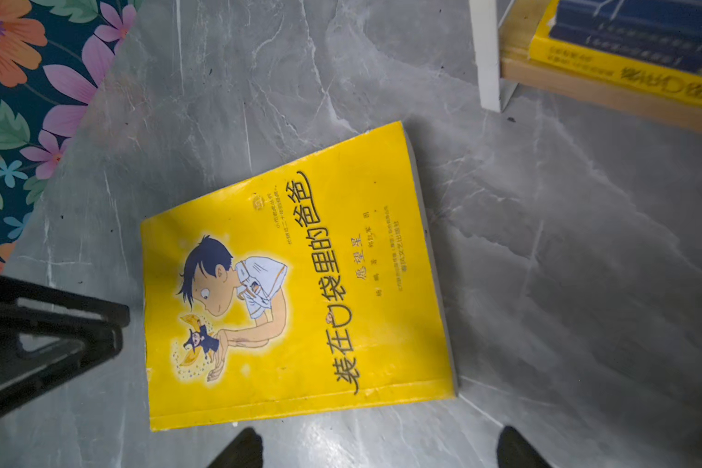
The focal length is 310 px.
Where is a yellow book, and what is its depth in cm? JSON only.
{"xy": [295, 319], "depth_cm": 18.8}
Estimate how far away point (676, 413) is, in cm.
13.4
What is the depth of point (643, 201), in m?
0.152
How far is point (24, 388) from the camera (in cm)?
13.5
